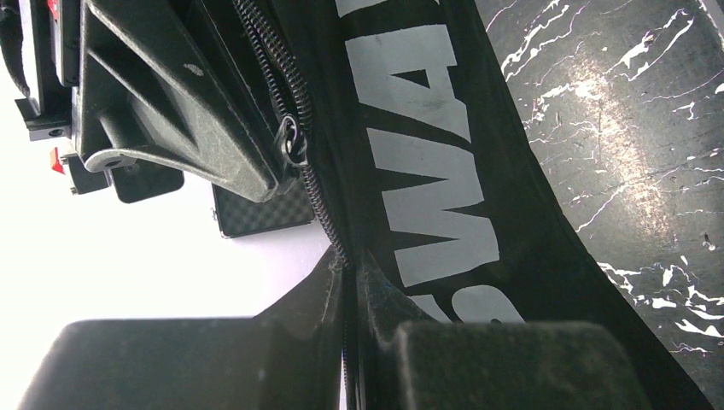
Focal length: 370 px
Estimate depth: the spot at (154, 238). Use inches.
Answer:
28.6
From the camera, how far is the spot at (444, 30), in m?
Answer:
0.162
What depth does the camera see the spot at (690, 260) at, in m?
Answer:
0.233
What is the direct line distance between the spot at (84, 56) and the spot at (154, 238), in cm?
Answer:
68.3
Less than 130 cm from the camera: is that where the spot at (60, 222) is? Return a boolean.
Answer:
True
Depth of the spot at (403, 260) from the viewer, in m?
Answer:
0.156
